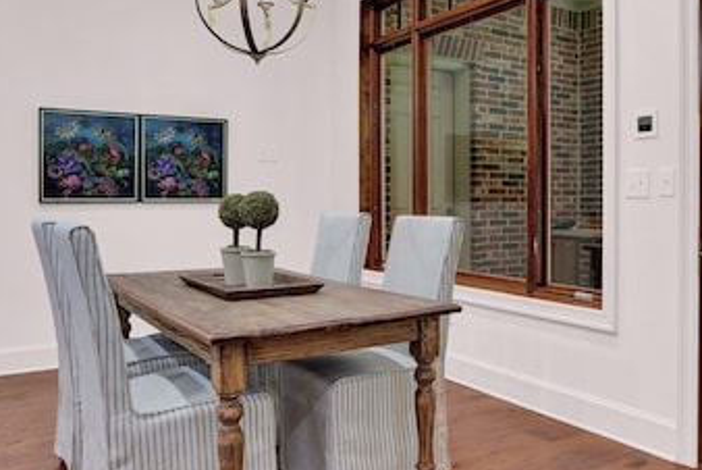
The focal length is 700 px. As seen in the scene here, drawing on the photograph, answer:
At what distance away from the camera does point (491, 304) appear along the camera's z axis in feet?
12.7

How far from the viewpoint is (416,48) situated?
4.67 metres

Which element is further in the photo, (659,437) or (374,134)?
(374,134)

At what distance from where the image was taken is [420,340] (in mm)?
2364

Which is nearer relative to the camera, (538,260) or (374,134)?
(538,260)

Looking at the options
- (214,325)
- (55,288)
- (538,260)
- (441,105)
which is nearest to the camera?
(214,325)

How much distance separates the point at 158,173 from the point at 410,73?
6.13 ft

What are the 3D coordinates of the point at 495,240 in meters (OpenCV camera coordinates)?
(0.91, 0.03, 4.28)

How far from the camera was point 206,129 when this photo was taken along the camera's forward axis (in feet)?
16.7

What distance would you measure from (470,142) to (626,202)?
1783 millimetres

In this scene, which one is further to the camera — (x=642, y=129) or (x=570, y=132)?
(x=570, y=132)

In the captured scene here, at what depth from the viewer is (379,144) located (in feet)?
17.0

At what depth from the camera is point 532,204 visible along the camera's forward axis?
3644mm

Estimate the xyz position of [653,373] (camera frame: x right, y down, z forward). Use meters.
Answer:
(1.30, 0.59, 2.89)

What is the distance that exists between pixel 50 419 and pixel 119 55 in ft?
7.91

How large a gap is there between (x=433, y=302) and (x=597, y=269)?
1477 mm

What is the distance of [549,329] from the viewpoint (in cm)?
348

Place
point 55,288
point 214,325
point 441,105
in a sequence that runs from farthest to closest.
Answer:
point 441,105 → point 55,288 → point 214,325

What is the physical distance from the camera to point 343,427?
2444mm

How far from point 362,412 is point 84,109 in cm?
322

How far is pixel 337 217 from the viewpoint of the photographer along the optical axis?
11.6 feet

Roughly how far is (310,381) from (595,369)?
1443mm

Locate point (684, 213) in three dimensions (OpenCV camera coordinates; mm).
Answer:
(1369, -90, 2730)
